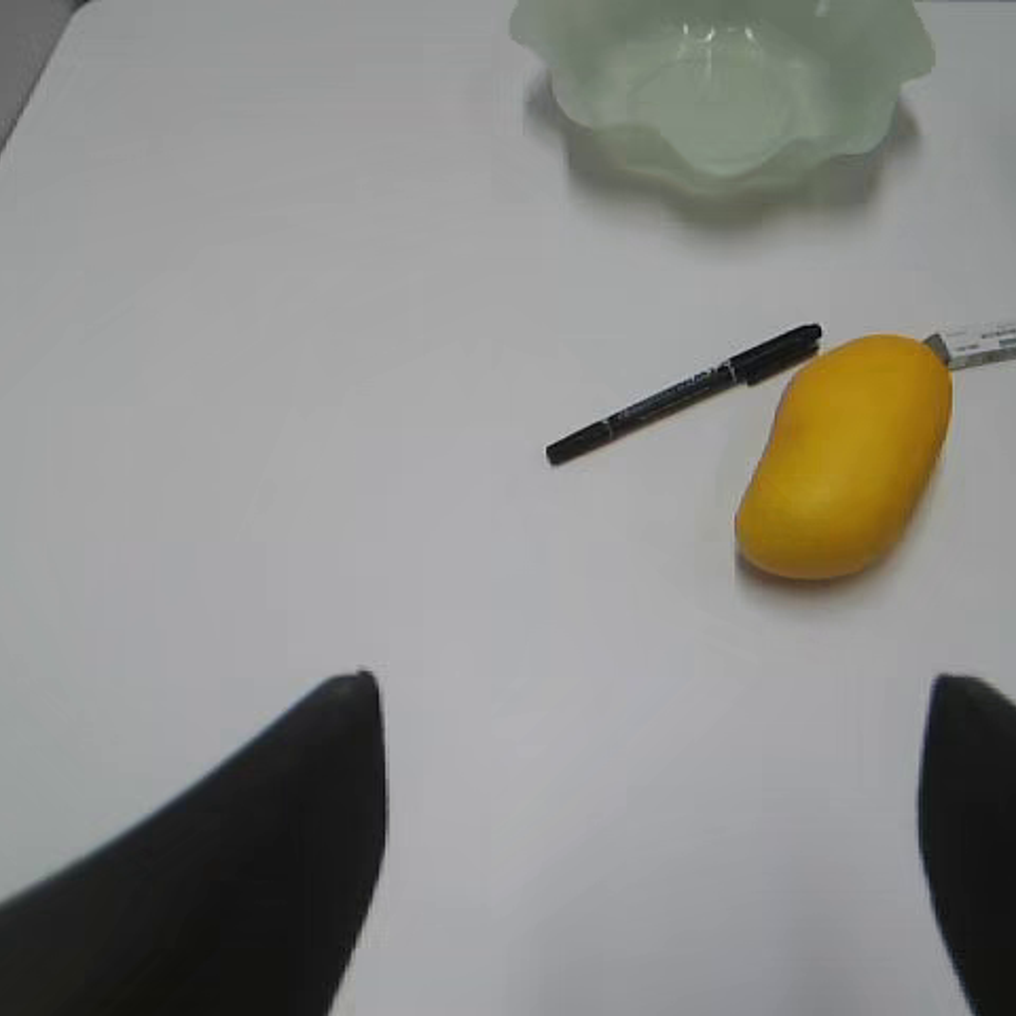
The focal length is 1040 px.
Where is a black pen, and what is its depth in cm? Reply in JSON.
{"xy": [756, 365], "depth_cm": 45.3}
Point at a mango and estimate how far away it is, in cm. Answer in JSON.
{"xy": [864, 413], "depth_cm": 37.6}
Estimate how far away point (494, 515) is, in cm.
41.4
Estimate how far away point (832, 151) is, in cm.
47.8
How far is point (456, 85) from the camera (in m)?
0.556
